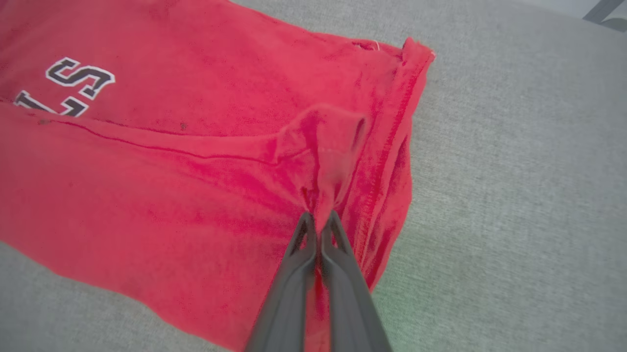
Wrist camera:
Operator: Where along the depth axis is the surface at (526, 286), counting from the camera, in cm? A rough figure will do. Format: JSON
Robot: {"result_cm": 13}
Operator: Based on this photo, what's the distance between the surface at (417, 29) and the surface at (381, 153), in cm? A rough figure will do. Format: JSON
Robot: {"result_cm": 13}
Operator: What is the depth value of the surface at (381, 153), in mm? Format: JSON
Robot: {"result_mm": 140}
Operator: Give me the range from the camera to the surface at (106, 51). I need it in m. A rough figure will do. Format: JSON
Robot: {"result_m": 0.17}
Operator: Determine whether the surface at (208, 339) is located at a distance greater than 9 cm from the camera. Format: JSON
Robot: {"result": true}
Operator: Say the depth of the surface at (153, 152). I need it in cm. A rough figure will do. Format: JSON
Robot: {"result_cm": 15}
